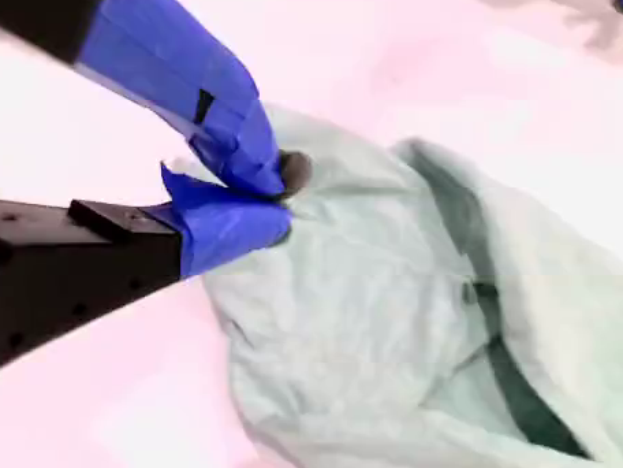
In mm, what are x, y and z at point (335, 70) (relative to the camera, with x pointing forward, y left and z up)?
(315, -13, 97)

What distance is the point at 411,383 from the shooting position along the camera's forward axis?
0.677 ft

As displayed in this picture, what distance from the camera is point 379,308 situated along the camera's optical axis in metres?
0.224

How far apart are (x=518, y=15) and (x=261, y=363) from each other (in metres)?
0.233

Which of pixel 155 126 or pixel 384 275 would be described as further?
pixel 155 126

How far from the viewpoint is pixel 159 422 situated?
231mm

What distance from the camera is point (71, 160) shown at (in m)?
0.324

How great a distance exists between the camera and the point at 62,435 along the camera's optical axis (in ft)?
0.784

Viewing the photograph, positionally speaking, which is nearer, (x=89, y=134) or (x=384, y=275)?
(x=384, y=275)

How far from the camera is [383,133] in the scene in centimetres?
28.1

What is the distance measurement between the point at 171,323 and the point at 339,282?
76 mm

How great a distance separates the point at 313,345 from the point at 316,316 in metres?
0.012

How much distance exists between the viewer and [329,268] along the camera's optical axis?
0.237 meters

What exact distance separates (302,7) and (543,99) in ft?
0.528

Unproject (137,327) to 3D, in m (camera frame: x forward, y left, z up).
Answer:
(0.257, 0.074, -0.044)

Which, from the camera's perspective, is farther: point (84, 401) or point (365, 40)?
point (365, 40)

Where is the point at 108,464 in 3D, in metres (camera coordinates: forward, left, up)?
(0.228, 0.074, -0.093)

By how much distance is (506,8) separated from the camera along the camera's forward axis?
0.307 meters

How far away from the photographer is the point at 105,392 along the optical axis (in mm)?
244

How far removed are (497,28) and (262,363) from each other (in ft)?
0.723

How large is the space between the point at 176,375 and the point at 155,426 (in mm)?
21
